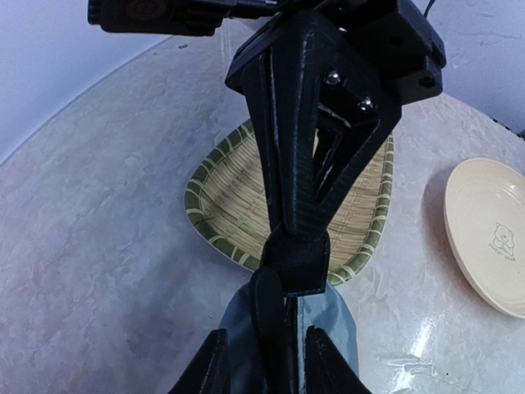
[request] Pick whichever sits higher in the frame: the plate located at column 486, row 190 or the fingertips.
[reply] In the frame, the plate located at column 486, row 190 appears higher than the fingertips.
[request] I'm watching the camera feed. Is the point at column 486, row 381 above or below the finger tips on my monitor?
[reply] The point at column 486, row 381 appears below the finger tips in the photo.
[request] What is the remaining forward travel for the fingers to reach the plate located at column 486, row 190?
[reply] Still 19.3 centimetres.
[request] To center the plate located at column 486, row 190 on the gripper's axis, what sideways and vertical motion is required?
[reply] You'd move 27.2 centimetres right and 2.9 centimetres down.
